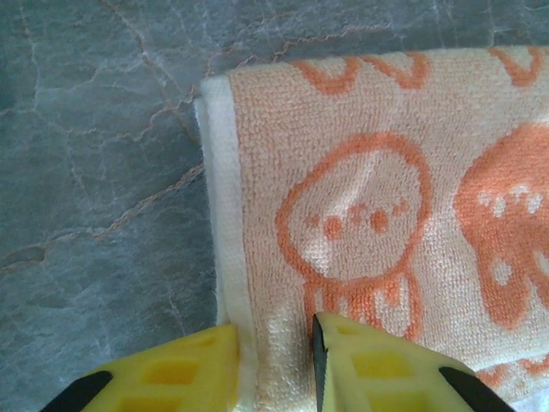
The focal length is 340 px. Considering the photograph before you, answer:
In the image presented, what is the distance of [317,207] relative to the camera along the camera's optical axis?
0.094m

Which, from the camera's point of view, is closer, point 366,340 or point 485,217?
point 366,340

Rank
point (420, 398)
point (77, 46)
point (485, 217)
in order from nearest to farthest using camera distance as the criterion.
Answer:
point (420, 398) → point (77, 46) → point (485, 217)

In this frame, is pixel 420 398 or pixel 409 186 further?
pixel 409 186

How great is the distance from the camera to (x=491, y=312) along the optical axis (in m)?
0.108

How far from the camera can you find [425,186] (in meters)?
0.102

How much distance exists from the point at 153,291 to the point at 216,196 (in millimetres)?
36

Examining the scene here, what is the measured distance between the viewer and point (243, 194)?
8.8cm

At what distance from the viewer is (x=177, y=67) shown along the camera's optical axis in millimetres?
93

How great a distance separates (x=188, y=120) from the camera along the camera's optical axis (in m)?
0.096

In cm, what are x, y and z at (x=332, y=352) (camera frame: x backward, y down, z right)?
(-6.7, 2.9, 1.2)

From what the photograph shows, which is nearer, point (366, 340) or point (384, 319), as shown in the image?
point (366, 340)

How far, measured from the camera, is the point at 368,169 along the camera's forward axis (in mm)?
96

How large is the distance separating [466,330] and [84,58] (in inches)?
5.37

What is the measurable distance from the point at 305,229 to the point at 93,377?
5.9 cm

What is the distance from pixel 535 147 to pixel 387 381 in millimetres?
95

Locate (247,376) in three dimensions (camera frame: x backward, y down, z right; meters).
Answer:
(-0.090, 0.046, -0.006)

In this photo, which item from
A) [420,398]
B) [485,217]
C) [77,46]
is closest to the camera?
[420,398]

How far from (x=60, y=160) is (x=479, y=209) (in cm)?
12.5

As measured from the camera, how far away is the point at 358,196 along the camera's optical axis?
9.7 centimetres

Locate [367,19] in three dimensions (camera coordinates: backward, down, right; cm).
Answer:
(-10.5, -5.9, 3.1)

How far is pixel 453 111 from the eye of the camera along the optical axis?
9.8cm

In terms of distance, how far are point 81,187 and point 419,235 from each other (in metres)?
0.099
